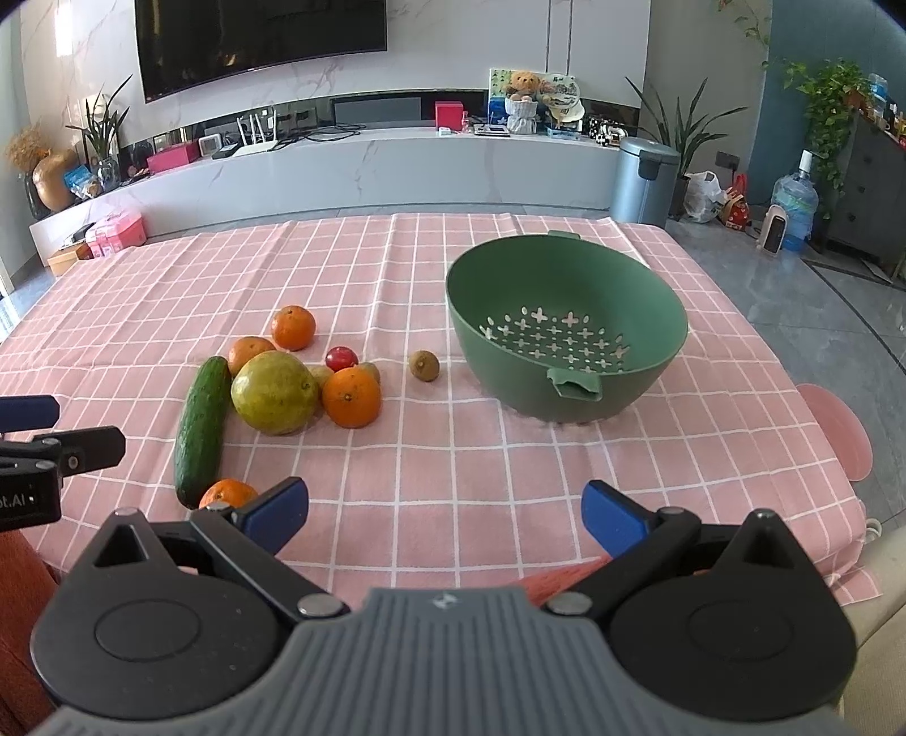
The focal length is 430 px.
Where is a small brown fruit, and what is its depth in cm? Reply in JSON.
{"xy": [423, 361], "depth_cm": 33.6}
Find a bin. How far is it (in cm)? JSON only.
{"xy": [646, 167], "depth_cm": 123.6}
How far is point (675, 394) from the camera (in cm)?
33.5
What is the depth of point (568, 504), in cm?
26.5
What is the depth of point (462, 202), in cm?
166.4
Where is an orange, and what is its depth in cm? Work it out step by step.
Pixel: (350, 394)
Edge pixels: (338, 371), (365, 425)
Span in pixels = √((365 − 338)² + (425 − 371)²) = 60 px
True span ≈ 4.4 cm
Distance = focal length × true span ÷ span in pixels = 430 × 4.4 ÷ 60 = 31.5 cm
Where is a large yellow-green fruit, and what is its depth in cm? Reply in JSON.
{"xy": [275, 392], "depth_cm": 27.1}
